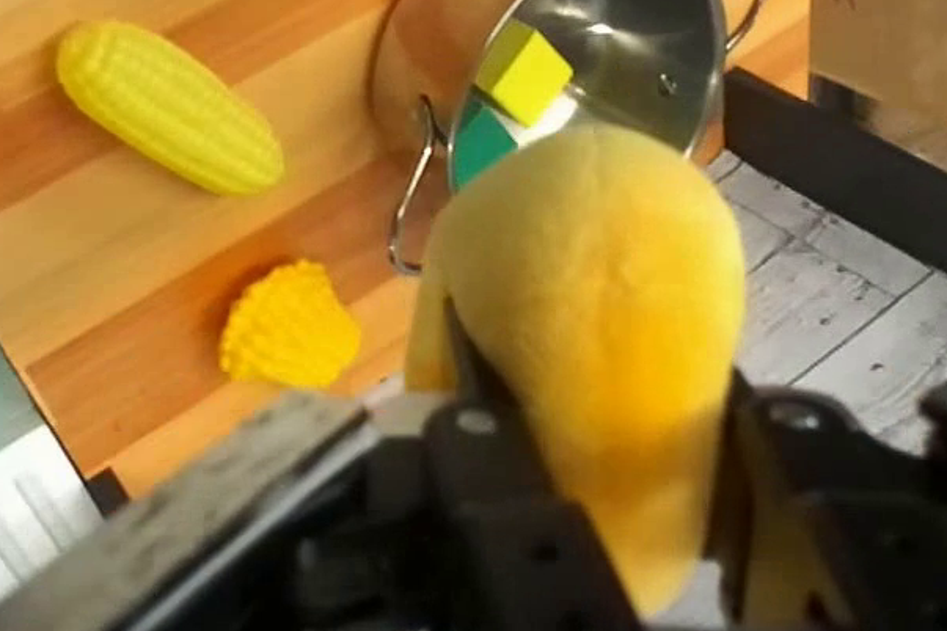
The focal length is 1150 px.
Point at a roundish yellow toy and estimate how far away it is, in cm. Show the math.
Position in the image: (595, 278)
Edges: (463, 192), (718, 438)
Size in pixels = √((718 - 463)² + (438 - 192)²) = 354 px
Physical size ≈ 4.8 cm
Depth = focal length × physical size / size in pixels = 1150 × 4.8 / 354 = 15.6 cm
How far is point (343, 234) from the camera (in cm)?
46.1
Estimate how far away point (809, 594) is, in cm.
10.8
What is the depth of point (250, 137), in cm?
39.8
